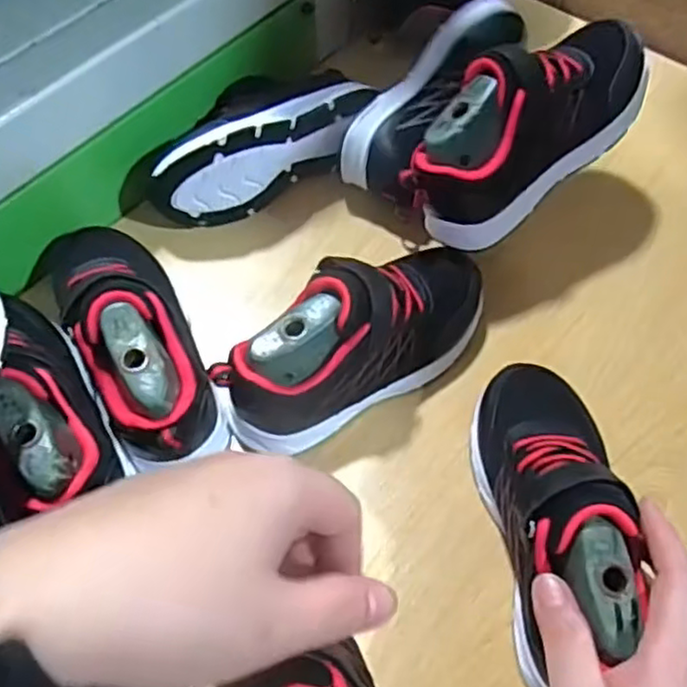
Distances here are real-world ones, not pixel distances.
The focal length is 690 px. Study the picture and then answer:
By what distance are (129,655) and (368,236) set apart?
15.79 inches

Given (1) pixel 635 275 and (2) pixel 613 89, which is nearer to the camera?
(2) pixel 613 89

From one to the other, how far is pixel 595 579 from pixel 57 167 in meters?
0.430

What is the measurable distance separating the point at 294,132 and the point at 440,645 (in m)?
0.366

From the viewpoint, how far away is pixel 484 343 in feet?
1.620

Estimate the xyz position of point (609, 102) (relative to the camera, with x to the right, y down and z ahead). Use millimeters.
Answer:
(176, -160, 459)

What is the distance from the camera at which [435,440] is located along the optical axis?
0.456 m

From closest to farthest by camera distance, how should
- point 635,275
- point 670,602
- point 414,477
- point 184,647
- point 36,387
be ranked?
point 184,647, point 670,602, point 36,387, point 414,477, point 635,275

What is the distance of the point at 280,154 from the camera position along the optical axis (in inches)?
20.70

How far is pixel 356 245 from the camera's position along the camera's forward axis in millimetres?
542

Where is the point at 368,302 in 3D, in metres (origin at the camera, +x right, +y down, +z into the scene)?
(0.014, -0.024, 0.404)

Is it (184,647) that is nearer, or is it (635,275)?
(184,647)

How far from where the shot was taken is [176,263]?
52.8cm

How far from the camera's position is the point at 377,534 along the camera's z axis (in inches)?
16.62

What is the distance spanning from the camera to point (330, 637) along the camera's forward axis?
23.7cm

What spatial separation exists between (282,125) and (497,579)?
1.131 ft

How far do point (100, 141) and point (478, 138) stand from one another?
27.2 centimetres

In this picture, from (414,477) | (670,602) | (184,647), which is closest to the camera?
(184,647)

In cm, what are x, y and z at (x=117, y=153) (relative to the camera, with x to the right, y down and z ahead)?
(-17.2, -14.4, 52.5)

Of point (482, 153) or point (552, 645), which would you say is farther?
point (482, 153)

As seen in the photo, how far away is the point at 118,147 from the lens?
522 millimetres

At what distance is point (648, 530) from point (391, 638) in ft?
0.503

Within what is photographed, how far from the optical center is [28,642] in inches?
7.08
